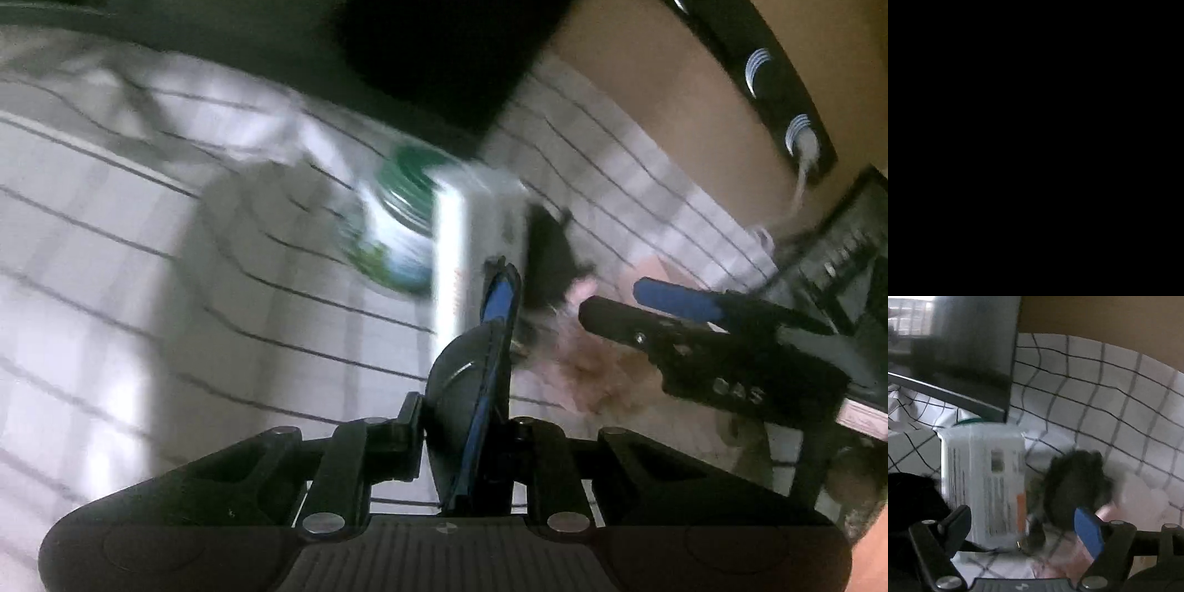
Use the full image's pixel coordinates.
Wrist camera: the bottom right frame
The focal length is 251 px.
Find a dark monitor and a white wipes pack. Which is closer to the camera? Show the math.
Dark monitor: pixel (919, 321), depth ≈ 28.5 cm
White wipes pack: pixel (986, 487), depth ≈ 22.5 cm
Compare the depths: 22.5 < 28.5
Closer to the camera: white wipes pack
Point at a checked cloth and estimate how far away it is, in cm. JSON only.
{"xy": [1135, 414], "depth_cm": 32.4}
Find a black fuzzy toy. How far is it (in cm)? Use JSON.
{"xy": [1078, 483], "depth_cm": 24.6}
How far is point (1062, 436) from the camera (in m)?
0.333
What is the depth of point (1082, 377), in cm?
34.0
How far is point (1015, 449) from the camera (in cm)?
23.0
